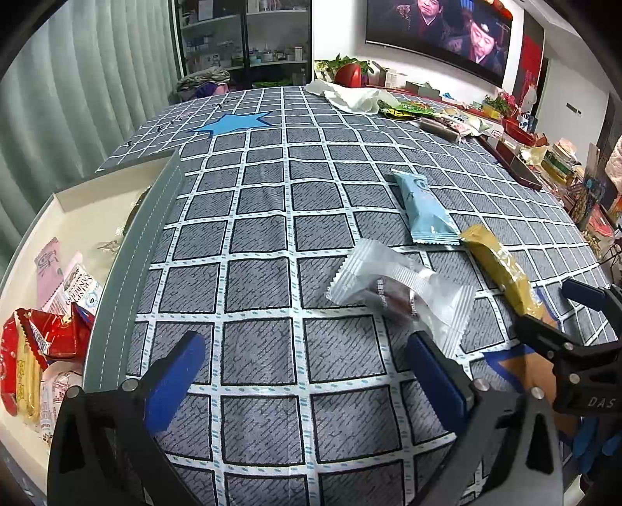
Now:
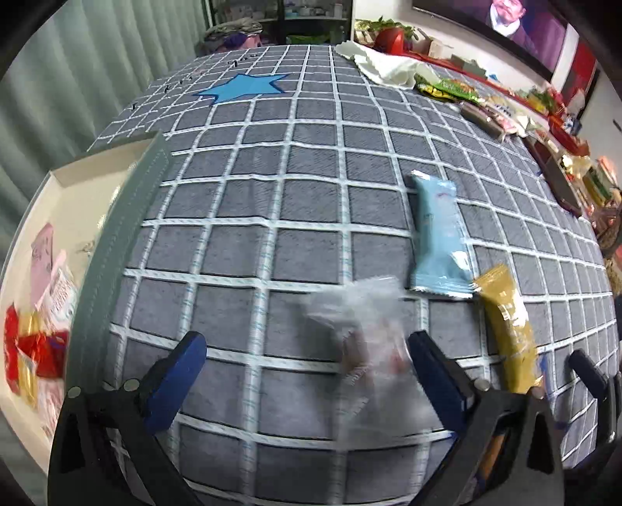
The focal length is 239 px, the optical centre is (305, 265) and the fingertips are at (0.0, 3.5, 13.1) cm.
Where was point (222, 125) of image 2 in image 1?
[224, 152]
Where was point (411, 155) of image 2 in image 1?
[386, 161]
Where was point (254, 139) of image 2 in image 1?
[256, 159]
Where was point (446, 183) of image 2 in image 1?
[418, 175]
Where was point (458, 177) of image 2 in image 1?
[426, 172]
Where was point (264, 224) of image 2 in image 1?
[282, 214]
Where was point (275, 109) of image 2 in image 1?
[268, 137]
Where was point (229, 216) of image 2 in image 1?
[249, 212]
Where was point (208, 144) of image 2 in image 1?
[215, 165]
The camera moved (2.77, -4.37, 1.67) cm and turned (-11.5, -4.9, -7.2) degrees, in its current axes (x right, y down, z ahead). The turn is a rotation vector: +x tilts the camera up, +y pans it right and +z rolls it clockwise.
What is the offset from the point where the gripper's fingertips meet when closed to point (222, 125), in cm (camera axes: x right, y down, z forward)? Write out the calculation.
Same point in image 1: (224, 152)
Lens distortion: too large to triangulate
Depth ≈ 18.4 cm
Right of the camera ≈ -7.7 cm
Down from the camera ≈ -12.9 cm
Offset = (right, down, depth) - fingertips = (-7.7, -12.9, 18.4) - (0.0, 3.5, 13.1) = (-7.7, -16.4, 5.3) cm
Between the fingers? no
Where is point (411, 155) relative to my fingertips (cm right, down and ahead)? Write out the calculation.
Same point in image 1: (386, 161)
Lens distortion: significant, but it mostly cancels in the depth
Without the rotation = (386, 161) rotated by (11.5, 4.9, 7.2) degrees = (439, 107)
Disparity in y = 107 - 155 = -48 px
Pixels from centre = 107 - 265 = -158 px
Depth = (focal length * move down - pixels from centre * move ahead) / disparity = (239 * (-4.37) - (-158) * 1.67) / (-48) = (-1044.43 - (-263.86)) / (-48) = -780.57 / (-48) = 16.3 cm
Right of the camera ≈ 8.5 cm
Down from the camera ≈ -8.8 cm
Offset = (right, down, depth) - fingertips = (8.5, -8.8, 16.3) - (0.0, 3.5, 13.1) = (8.5, -12.3, 3.2) cm
Between the fingers? no
